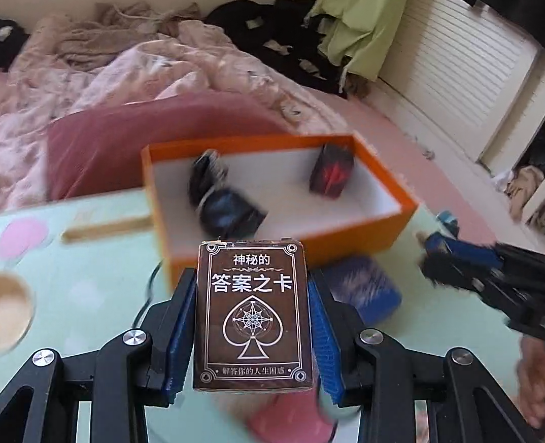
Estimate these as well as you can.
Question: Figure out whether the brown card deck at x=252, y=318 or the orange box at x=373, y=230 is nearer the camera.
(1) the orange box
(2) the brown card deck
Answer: 2

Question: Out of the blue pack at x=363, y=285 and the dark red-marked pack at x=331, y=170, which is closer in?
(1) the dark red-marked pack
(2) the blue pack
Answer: 2

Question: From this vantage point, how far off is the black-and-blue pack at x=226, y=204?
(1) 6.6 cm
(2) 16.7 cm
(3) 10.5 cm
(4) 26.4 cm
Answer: 4

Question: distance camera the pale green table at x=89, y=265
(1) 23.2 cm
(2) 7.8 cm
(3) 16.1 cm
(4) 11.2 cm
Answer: 1

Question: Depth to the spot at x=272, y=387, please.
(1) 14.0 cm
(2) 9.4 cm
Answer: 2

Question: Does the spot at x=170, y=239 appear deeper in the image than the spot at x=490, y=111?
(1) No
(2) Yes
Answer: 1

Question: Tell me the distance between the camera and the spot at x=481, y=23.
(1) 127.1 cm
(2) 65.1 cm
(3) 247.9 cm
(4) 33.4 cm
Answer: 2

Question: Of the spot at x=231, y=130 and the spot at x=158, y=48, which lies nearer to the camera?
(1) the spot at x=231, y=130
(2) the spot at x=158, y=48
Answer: 1

